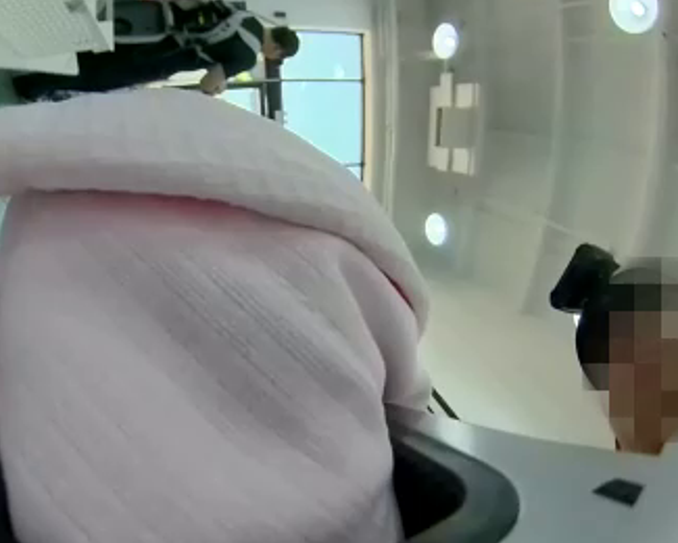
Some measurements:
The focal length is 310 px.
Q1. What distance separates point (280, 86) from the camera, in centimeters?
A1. approx. 509.1 cm

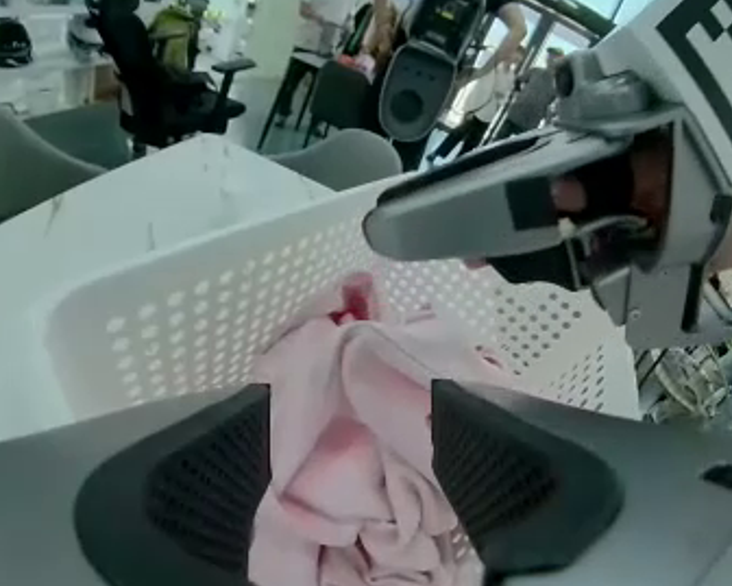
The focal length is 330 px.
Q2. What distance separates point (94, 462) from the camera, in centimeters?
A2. approx. 4.2 cm

